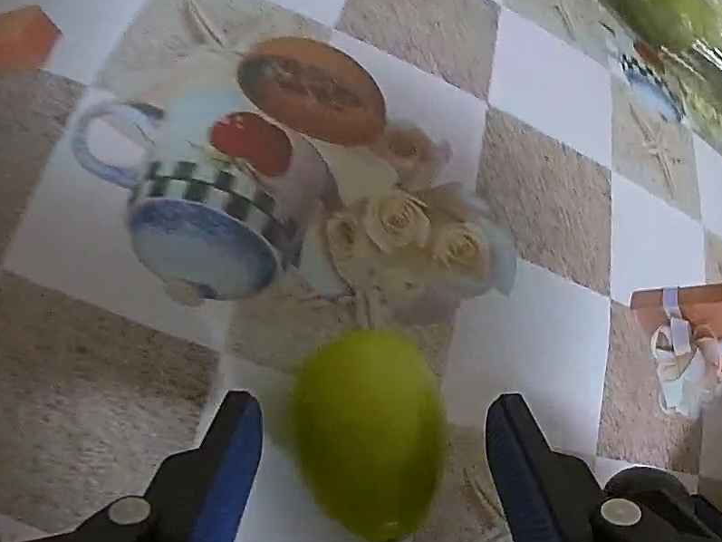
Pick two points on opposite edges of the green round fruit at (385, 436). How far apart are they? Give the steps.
Actual size: about 3.9 cm
Opposite edges: (293, 444), (444, 431)
Size in the image = sqrt((444 - 293)^2 + (444 - 431)^2) = 152 px
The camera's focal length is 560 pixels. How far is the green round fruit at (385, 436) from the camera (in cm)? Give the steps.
Distance from the camera = focal length * actual size / size in the image = 560 * 3.9 / 152 = 14.4 cm
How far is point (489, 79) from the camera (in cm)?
21.8
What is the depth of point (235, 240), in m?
0.156
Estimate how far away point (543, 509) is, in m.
0.082
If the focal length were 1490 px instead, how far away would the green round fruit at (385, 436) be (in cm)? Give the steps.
Distance from the camera = focal length * actual size / size in the image = 1490 * 3.9 / 152 = 38.2 cm
